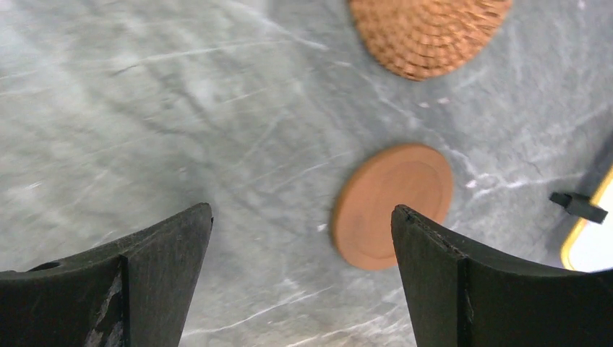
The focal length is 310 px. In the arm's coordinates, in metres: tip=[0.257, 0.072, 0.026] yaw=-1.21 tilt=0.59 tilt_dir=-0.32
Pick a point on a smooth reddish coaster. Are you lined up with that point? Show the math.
Smooth reddish coaster: at (377, 205)
Spot straight below the gripper: (285, 191)
Error right in the picture ~ 0.056 m
Error up in the picture ~ -0.019 m
Picture right, in the arm's axes = (cos(yaw), sin(yaw)) = (cos(-1.21), sin(-1.21)) = (0.353, -0.936)
Picture up, in the arm's axes = (-sin(yaw), cos(yaw)) = (0.936, 0.353)
Move = error right * picture right + error up * picture up = 0.056 * (0.353, -0.936) + (-0.019) * (0.936, 0.353) = (0.002, -0.059) m
Target = tip + move = (0.257, 0.072) + (0.002, -0.059) = (0.259, 0.013) m
Distance to move = sqrt(0.002**2 + (-0.059)**2) = 0.059 m
Lined up (within 0.02 m)? 0.059 >= 0.02, so no
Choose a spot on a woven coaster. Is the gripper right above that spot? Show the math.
Woven coaster: at (428, 32)
Spot straight below the gripper: (285, 191)
Error right in the picture ~ 0.076 m
Error up in the picture ~ 0.077 m
Picture right, in the arm's axes = (cos(yaw), sin(yaw)) = (cos(-1.21), sin(-1.21)) = (0.353, -0.936)
Picture up, in the arm's axes = (-sin(yaw), cos(yaw)) = (0.936, 0.353)
Move = error right * picture right + error up * picture up = 0.076 * (0.353, -0.936) + 0.077 * (0.936, 0.353) = (0.099, -0.044) m
Target = tip + move = (0.257, 0.072) + (0.099, -0.044) = (0.356, 0.028) m
Distance to move = sqrt(0.099**2 + (-0.044)**2) = 0.108 m
Lined up (within 0.02 m)? 0.108 >= 0.02, so no
